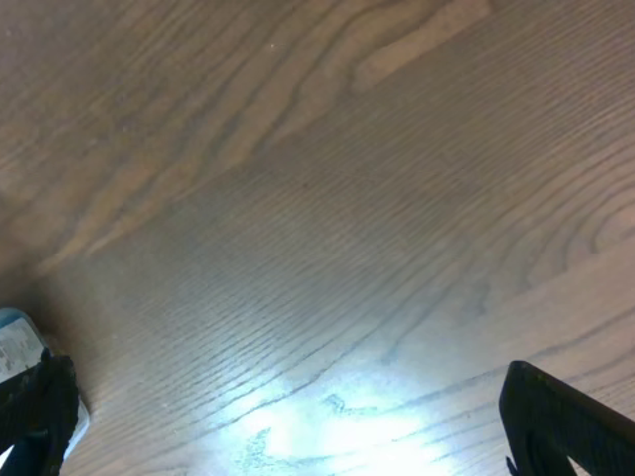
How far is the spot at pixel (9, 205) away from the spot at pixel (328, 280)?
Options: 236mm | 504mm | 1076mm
236mm
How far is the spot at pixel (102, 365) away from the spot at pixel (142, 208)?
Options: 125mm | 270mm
125mm
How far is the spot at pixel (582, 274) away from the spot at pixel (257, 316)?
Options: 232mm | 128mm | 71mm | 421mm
232mm
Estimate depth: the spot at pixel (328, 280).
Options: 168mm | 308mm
308mm
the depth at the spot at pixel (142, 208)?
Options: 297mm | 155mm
297mm
